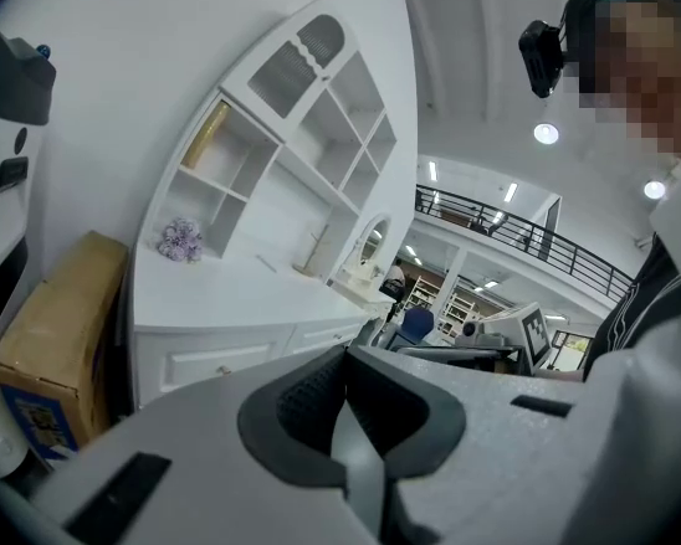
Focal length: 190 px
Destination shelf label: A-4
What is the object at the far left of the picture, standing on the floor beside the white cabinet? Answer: It is a brown cardboard box.
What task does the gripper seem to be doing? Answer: Holding a pale, smooth object
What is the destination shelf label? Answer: A-4
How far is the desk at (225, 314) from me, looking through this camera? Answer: ~379 millimetres
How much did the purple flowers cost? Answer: The photo doesn't show a price, so I can't tell what the flowers cost.
